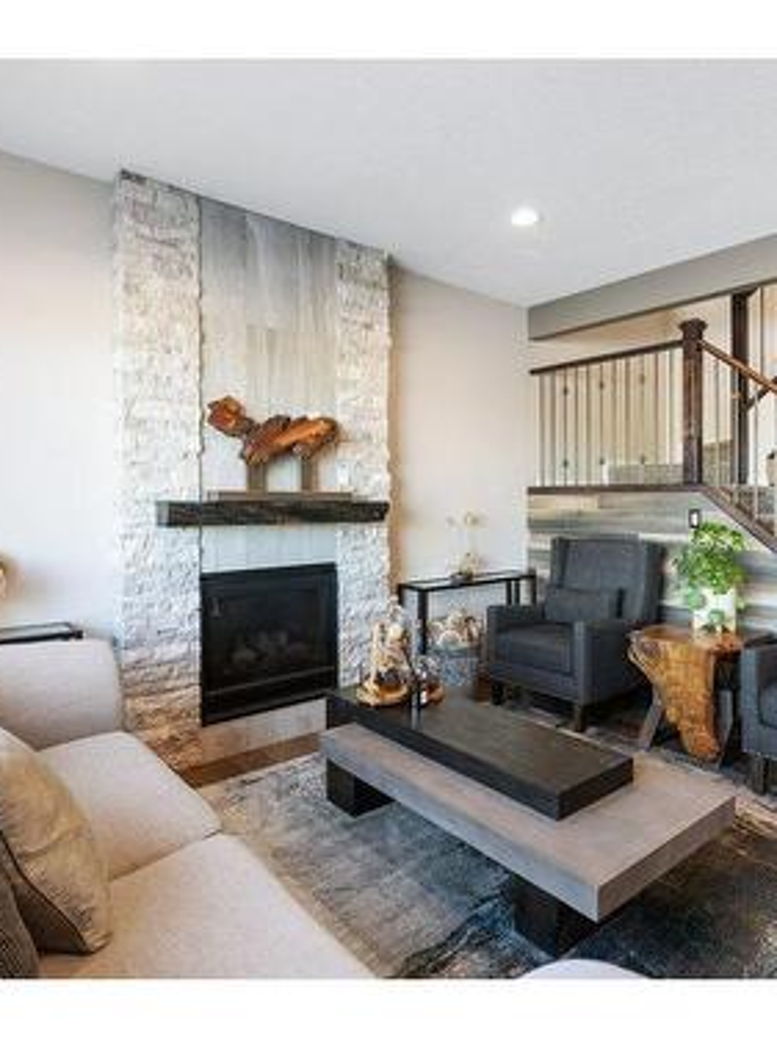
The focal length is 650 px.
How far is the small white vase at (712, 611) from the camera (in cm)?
338.7
